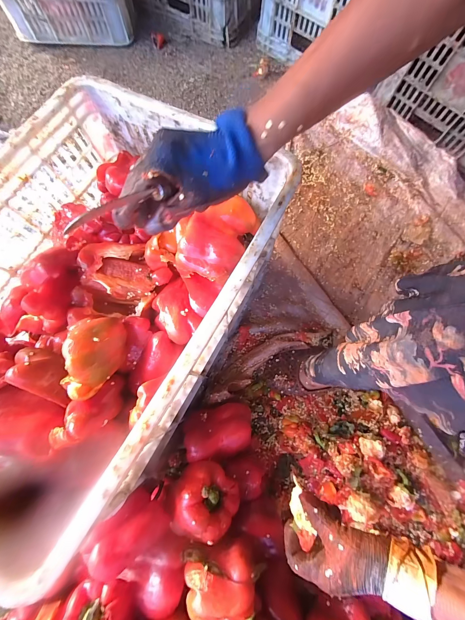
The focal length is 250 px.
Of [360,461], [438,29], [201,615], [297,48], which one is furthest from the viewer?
[297,48]

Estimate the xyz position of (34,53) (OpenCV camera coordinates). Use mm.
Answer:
(-597, -771, 755)

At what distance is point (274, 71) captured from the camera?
758 mm

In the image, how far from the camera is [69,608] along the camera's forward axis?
0.311 metres

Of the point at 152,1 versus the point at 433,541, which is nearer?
the point at 433,541

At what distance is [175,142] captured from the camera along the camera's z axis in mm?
210

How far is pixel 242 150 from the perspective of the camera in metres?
0.219

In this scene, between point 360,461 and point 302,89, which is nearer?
point 302,89

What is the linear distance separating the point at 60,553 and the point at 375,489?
482 millimetres

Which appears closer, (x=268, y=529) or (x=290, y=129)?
(x=290, y=129)

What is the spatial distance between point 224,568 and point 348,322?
0.469m

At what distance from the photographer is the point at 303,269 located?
59.6 centimetres

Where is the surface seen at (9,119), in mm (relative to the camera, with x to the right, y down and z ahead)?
(-612, -522, 688)

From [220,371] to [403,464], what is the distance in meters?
0.398

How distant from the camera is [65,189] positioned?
412 millimetres

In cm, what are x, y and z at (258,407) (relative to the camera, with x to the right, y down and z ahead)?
(5.1, 19.2, 49.3)

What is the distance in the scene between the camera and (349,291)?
23.12 inches

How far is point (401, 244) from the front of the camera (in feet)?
2.029

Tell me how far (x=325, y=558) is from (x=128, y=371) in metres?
0.352

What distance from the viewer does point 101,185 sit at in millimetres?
440

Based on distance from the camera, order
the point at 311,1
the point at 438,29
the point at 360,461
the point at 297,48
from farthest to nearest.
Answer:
the point at 297,48 → the point at 311,1 → the point at 360,461 → the point at 438,29

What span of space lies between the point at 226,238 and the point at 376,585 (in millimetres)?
436

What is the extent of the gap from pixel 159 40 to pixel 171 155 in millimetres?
913
